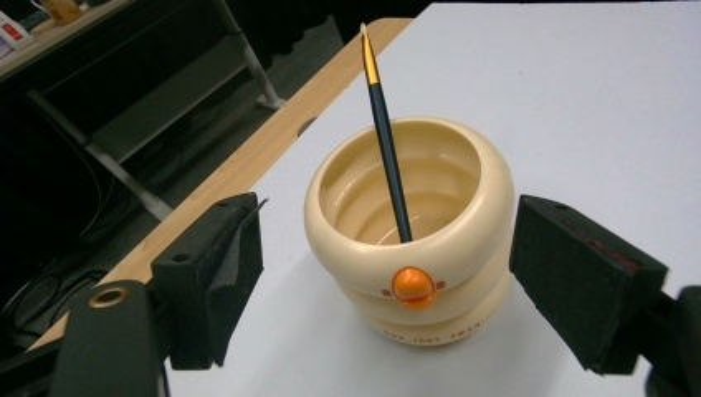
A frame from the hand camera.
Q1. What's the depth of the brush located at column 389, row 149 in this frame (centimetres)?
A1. Roughly 18.1 cm from the viewpoint.

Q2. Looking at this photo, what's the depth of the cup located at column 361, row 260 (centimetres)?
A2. Roughly 15.1 cm from the viewpoint.

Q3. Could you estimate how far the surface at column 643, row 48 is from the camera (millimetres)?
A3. That's 310 mm.

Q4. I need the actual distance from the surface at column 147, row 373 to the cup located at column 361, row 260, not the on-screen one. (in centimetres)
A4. 10.8 cm or so.

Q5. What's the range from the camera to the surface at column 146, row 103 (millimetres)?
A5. Around 1470 mm.

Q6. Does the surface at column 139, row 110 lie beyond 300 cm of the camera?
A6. no

